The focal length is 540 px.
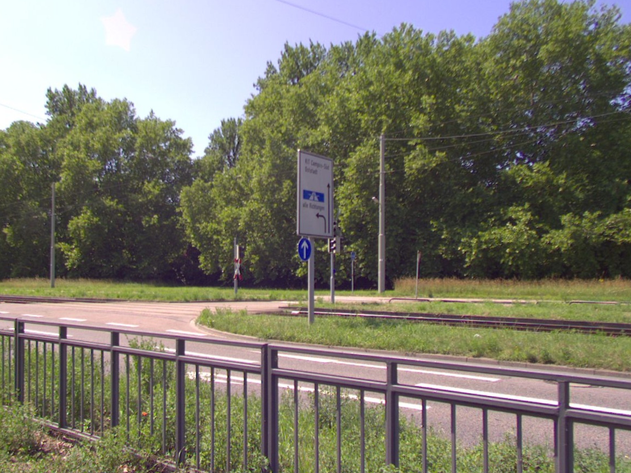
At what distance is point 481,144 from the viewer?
4593 cm

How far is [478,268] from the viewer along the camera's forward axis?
41.1m

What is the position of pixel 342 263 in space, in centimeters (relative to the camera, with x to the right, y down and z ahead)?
(203, 220, 4530)

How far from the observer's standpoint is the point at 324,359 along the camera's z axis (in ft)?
35.3

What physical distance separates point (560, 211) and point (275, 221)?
21928 mm

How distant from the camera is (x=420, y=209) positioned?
45.4m

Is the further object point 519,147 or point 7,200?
point 7,200

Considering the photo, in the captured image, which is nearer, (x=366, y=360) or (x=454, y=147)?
(x=366, y=360)

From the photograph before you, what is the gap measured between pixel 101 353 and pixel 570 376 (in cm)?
829

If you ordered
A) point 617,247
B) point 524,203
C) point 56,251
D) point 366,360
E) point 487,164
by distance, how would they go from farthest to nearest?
point 56,251 > point 487,164 > point 524,203 > point 617,247 > point 366,360

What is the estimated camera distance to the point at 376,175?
4221 centimetres

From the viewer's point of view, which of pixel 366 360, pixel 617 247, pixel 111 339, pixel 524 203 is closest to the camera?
pixel 366 360

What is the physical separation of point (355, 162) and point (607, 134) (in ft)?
63.9

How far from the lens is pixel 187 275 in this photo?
6667 cm

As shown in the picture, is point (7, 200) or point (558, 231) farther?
point (7, 200)

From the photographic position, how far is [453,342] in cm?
1143

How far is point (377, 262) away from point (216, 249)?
15.5 m

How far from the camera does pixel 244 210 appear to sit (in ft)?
157

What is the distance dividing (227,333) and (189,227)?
129 ft

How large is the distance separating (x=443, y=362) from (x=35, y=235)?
7128 centimetres

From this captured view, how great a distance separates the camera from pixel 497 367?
33.2 ft

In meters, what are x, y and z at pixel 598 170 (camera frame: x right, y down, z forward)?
(20.58, -4.64, 44.21)

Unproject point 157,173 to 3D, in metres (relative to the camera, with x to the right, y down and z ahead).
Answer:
(-19.71, -7.70, 65.90)
